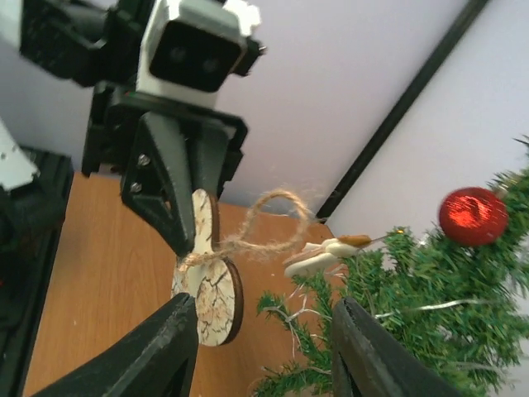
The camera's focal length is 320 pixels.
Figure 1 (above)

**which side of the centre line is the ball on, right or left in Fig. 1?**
right

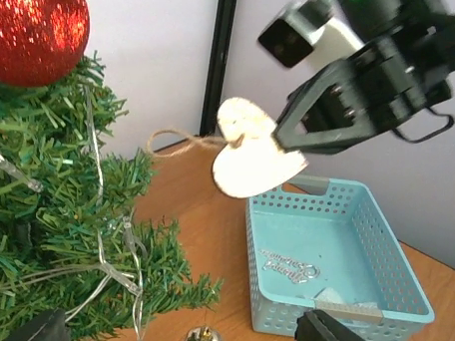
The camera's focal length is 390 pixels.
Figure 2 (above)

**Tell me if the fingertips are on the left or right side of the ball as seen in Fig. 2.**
right

